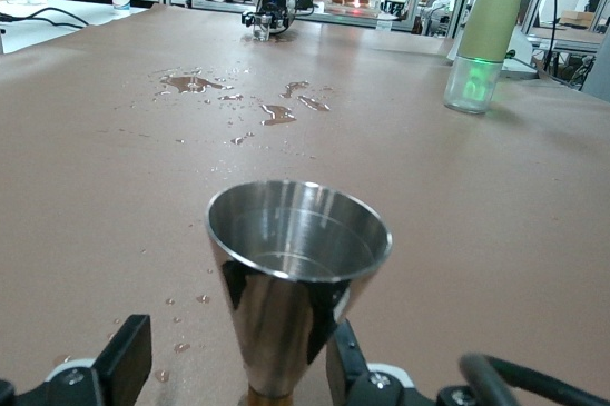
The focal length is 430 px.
<question>to point at the metal jigger at (296,283) how must the gripper move in left right and up down
A: 0.017 m to the right / 0.048 m up B: 0.017 m to the right / 0.048 m down</question>
<answer>A</answer>
